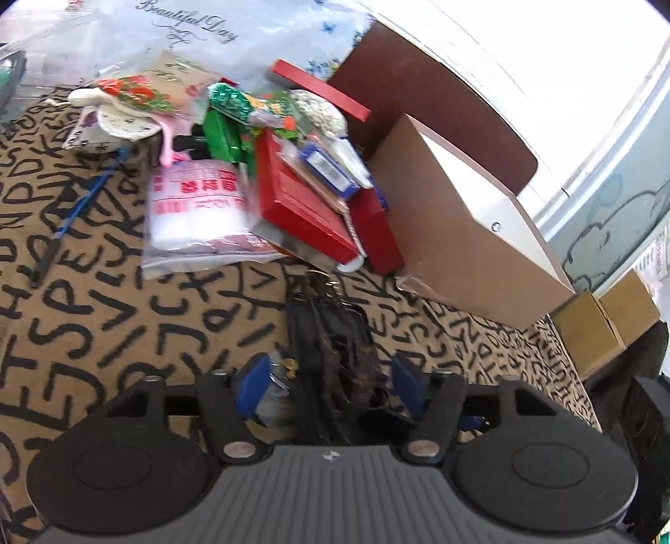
The depth of the point at (181, 408) is 0.080m.
Between the point at (186, 425) and the point at (463, 313), the nearer to the camera turns out to be the point at (186, 425).
Comparing the point at (369, 286) and the point at (330, 226), the more distant object is the point at (369, 286).
The point at (204, 29) appears at a camera distance of 0.298m.
The actual distance between the point at (330, 226) and the point at (463, 313) is close to 0.231m.
